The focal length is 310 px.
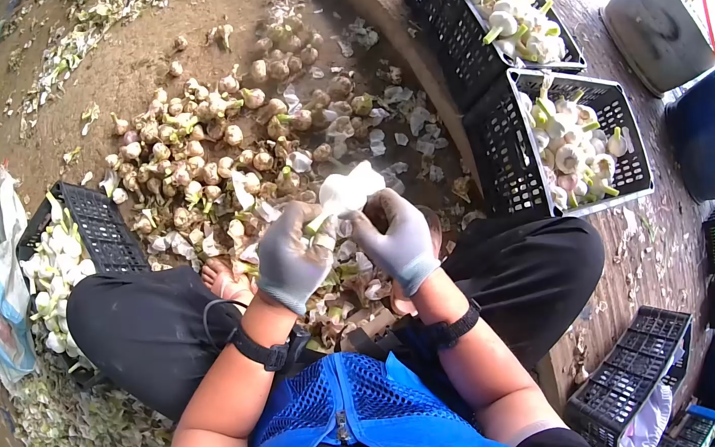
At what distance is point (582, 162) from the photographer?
1.796 feet

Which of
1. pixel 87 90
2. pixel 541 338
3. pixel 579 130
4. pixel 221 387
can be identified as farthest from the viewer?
pixel 87 90

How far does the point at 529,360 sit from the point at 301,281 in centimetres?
33.4

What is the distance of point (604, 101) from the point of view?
611mm

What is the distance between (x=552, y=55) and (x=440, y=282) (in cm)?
53.8

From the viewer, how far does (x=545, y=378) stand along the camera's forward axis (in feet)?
2.330

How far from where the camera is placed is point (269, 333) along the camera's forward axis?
1.070 ft

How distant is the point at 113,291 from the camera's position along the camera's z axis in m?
0.296

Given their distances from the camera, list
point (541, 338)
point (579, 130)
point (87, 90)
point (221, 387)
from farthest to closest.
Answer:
1. point (87, 90)
2. point (579, 130)
3. point (541, 338)
4. point (221, 387)

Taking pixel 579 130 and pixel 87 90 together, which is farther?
pixel 87 90

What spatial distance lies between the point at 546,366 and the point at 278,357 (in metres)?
0.763

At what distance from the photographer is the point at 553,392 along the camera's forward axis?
26.92 inches

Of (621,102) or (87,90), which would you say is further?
(87,90)

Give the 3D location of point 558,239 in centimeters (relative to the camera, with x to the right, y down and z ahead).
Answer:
(27.4, 2.3, 36.0)

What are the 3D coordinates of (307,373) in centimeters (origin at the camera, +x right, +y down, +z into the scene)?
(-5.7, 17.6, 33.1)

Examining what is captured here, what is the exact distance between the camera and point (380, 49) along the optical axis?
0.826 meters

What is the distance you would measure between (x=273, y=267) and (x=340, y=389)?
0.495 feet

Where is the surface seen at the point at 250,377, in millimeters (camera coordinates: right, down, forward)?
(-121, 179, 314)

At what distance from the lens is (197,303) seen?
403 mm

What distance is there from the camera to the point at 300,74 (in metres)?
0.762

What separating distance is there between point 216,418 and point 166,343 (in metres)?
0.119

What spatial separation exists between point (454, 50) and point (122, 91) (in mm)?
971
